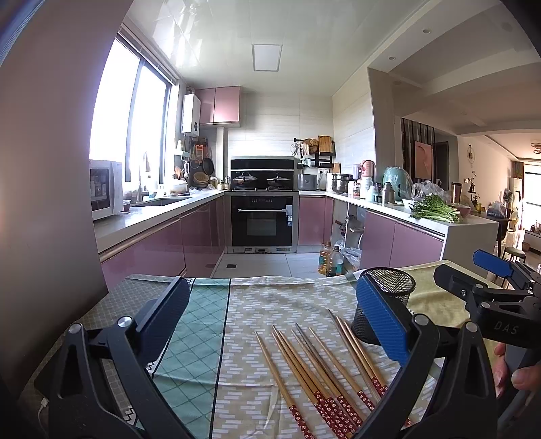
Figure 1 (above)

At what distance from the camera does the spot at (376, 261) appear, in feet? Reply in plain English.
The camera is 4.3ft from the spot at (376, 261).
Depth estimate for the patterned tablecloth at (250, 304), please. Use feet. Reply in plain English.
About 1.2ft from the camera.
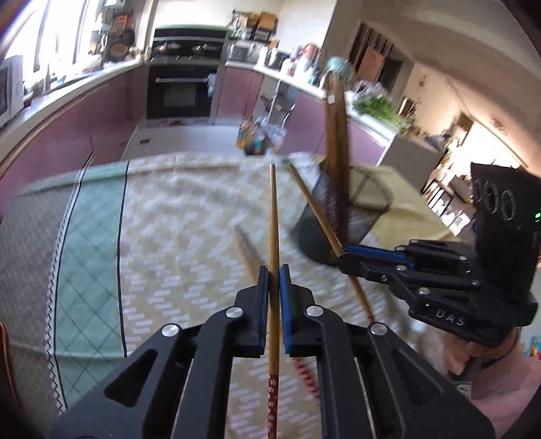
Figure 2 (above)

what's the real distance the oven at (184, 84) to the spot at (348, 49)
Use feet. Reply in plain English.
About 8.7ft, straight-line.
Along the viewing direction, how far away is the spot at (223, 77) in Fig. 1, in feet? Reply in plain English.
Roughly 7.2ft from the viewpoint.
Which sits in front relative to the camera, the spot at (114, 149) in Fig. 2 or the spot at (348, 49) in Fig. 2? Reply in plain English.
It's the spot at (114, 149) in Fig. 2.
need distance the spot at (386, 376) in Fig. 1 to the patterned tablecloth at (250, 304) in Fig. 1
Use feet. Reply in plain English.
Somewhere around 0.9ft.
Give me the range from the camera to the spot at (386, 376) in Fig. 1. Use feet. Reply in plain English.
Its depth is about 0.6ft.
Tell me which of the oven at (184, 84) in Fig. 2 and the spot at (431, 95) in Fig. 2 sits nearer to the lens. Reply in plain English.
The oven at (184, 84) in Fig. 2.
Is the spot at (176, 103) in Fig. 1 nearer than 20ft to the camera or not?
yes
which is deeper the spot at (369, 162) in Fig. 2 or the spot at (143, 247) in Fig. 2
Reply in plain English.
The spot at (369, 162) in Fig. 2 is further away.
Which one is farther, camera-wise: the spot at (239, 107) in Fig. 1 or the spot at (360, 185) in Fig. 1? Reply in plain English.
That's the spot at (239, 107) in Fig. 1.
